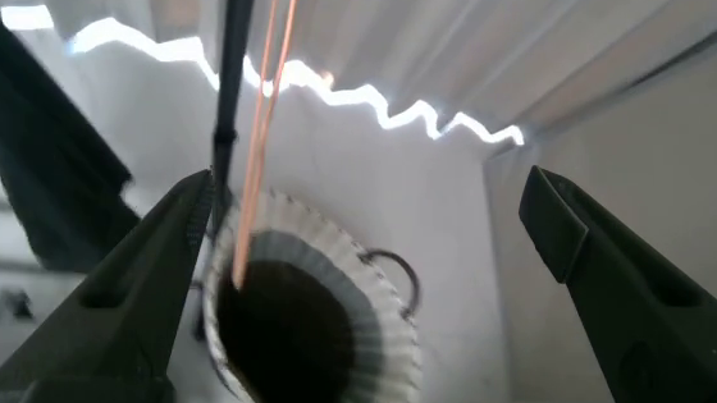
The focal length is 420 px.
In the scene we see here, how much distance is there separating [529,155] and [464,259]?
0.40 meters

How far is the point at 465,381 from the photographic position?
4.202ft

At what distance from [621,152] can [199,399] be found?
49.88 inches

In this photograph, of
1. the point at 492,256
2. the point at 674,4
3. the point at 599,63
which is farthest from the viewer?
the point at 492,256

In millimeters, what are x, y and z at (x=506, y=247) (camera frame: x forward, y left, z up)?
(1401, -488, -152)

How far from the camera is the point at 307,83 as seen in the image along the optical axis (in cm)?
133.8

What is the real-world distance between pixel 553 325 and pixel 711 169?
550 mm

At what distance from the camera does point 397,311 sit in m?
0.81

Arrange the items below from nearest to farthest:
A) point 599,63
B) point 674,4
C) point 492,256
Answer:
point 674,4 → point 599,63 → point 492,256

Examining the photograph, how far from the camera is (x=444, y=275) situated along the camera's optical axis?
4.467 ft

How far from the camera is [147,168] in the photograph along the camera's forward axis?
1.13 meters

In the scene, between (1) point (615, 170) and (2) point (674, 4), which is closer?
(2) point (674, 4)

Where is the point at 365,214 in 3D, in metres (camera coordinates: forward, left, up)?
(1.326, -0.021, -0.040)

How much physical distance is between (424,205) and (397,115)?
0.33 metres

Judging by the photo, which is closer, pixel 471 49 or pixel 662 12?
pixel 662 12

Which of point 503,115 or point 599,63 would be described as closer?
point 599,63

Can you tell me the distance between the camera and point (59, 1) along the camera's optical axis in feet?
3.34

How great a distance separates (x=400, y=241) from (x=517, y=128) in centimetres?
58.8

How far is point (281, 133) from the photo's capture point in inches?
50.62

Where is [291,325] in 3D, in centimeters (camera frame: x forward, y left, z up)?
(108.9, 17.7, -32.5)

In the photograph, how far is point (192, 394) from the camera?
1.02 m

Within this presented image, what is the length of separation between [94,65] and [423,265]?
1.15m

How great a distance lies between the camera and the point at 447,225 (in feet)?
4.64
